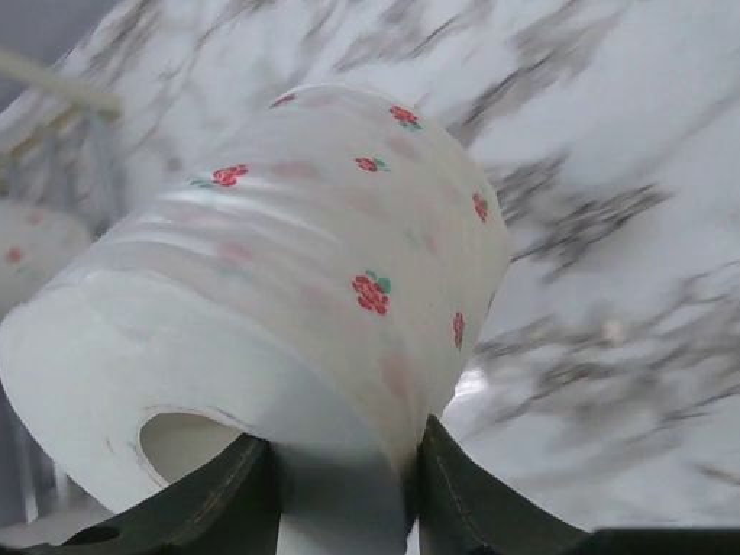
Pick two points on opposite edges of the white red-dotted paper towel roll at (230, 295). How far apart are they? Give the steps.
Physical size ≈ 8.7 cm
Opposite edges: (101, 239), (450, 392)
Apparent size = √((450 − 101)² + (392 − 239)²) = 381 px
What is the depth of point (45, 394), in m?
0.14
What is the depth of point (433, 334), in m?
0.13
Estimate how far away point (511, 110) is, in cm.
31.1
